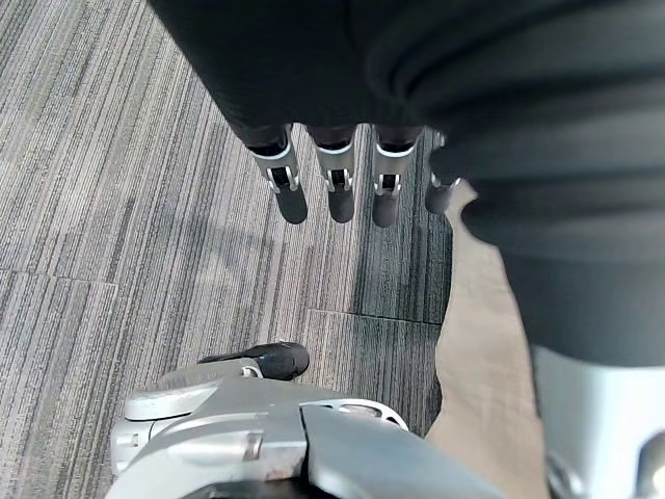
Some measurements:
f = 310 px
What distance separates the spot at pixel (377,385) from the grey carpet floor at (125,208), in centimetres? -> about 57 centimetres
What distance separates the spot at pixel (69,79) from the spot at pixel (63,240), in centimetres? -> about 33 centimetres
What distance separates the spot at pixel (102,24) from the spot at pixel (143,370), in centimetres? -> about 71 centimetres
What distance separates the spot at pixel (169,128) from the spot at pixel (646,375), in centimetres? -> about 75 centimetres
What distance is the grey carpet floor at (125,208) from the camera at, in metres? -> about 0.58 metres
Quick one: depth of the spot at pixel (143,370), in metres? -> about 0.53 metres
